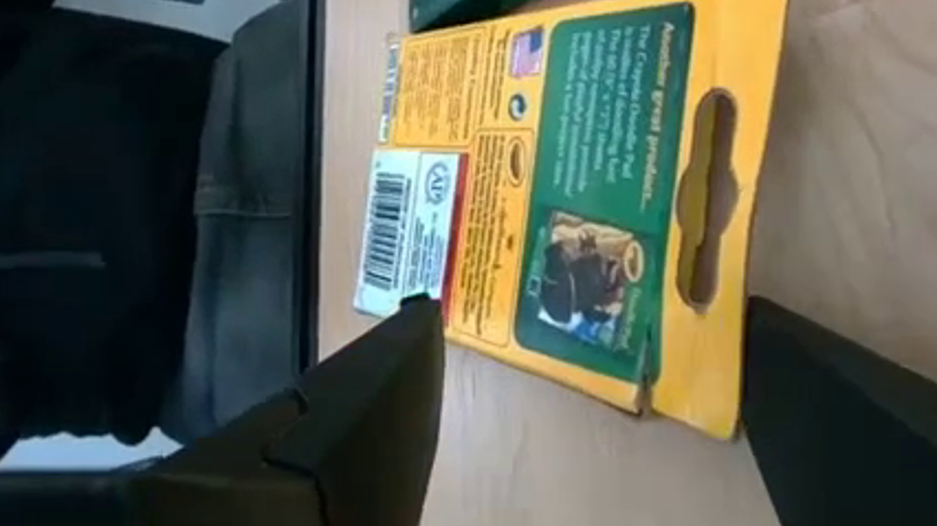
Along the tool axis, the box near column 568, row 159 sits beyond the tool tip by 2.8 cm.
